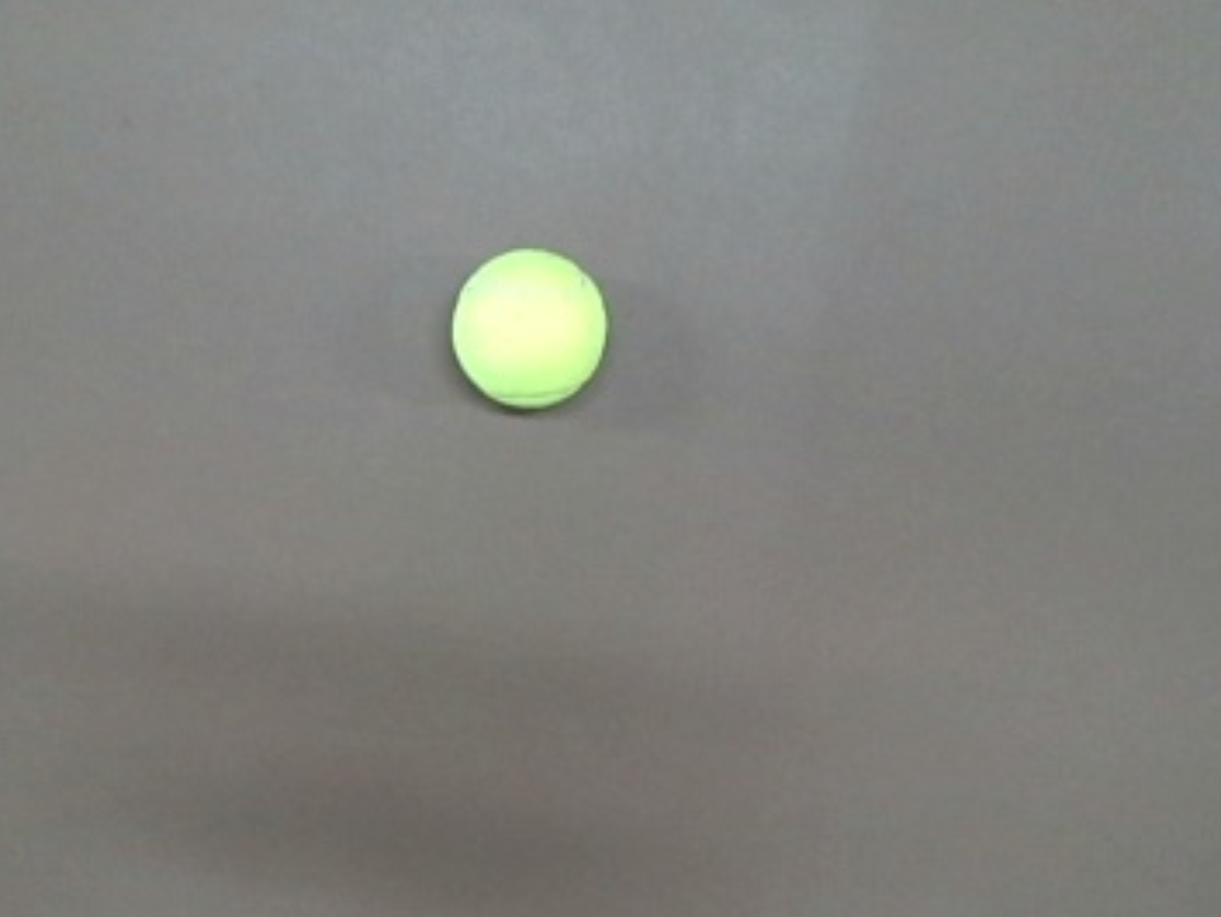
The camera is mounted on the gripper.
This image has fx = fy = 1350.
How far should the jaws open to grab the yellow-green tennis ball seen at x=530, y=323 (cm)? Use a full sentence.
A gripper closing on the yellow-green tennis ball seen at x=530, y=323 needs an opening of about 6.5 cm.
